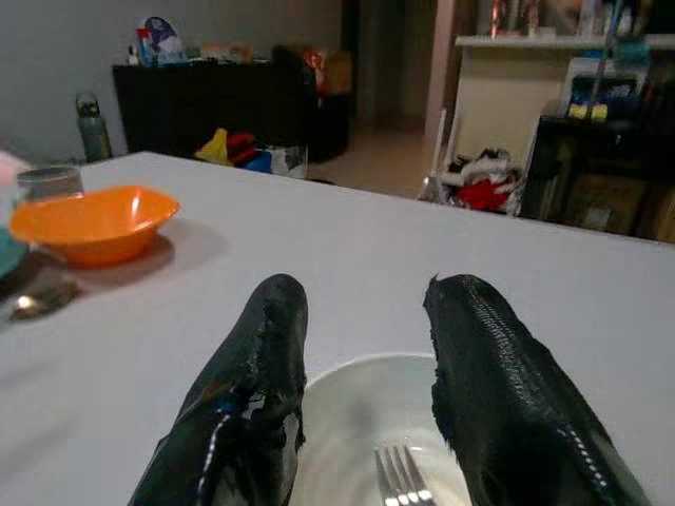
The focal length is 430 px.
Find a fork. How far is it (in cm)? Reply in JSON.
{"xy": [402, 484], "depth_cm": 23.8}
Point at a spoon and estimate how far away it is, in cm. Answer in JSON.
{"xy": [47, 299], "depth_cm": 41.7}
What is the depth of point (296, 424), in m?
0.07
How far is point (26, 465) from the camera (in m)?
0.26
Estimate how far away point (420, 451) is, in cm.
24.7
